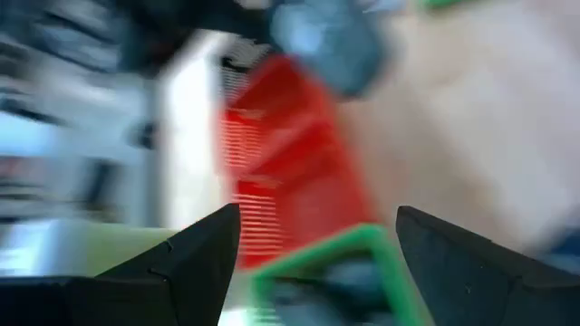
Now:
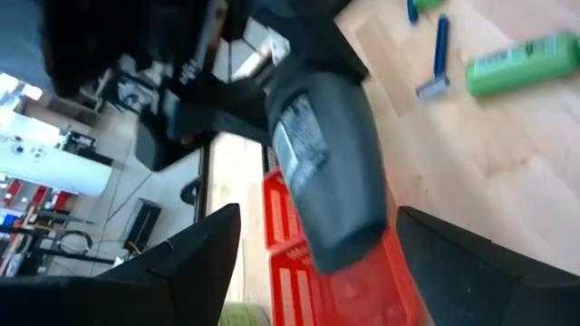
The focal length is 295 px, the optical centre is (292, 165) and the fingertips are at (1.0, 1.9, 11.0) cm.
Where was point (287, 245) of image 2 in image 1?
[250, 170]
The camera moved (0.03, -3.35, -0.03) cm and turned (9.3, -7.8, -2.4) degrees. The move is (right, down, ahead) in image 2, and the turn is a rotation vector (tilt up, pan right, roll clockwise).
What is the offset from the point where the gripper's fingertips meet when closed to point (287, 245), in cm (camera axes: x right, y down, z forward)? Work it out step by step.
Match in image 1: (250, 170)
Lens distortion: small
With the camera's turn undone = (250, 170) rotated by (-9.3, 7.8, 2.4) degrees = (289, 217)
Shift in y = 217 - 245 = -28 px
Pixels from centre = 217 - 165 = 52 px
Depth = (focal length · move down - pixels from centre · move ahead) / shift = (295 · (-3.35) - 52 · (-0.03)) / (-28) = (-988.25 - (-1.56)) / (-28) = -986.69 / (-28) = 35.2 cm
Right of the camera = (x - centre x) · depth / focal length = (287 - 292) · 35.2 / 295 = -0.6 cm
Down from the camera = (y - centre y) · depth / focal length = (245 - 165) · 35.2 / 295 = 9.5 cm
From the fingertips = (right, down, depth) - fingertips = (-0.6, 9.5, 35.2) - (1.0, 1.9, 11.0) = (-1.6, 7.6, 24.2) cm
Between the fingers? no
